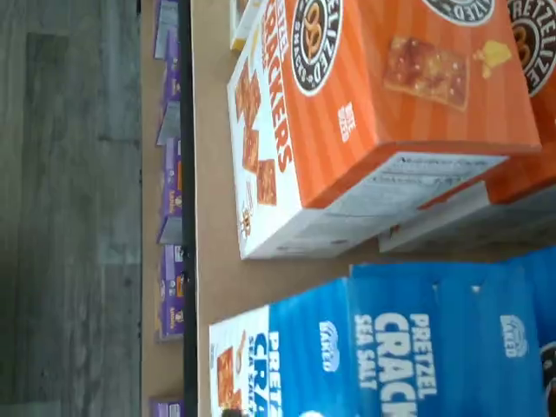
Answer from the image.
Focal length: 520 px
By my estimate, the spot at (517, 319) is 6.9 in from the camera.
Between the spot at (312, 293) and the spot at (100, 135), the one more in the foreground is the spot at (312, 293).
Of the spot at (175, 148) and the spot at (225, 260), the more distant from the viewpoint is the spot at (175, 148).
The camera sees the spot at (304, 325) at a depth of 7.6 in.
Looking through the camera, the spot at (335, 391) is about 6.5 in away.
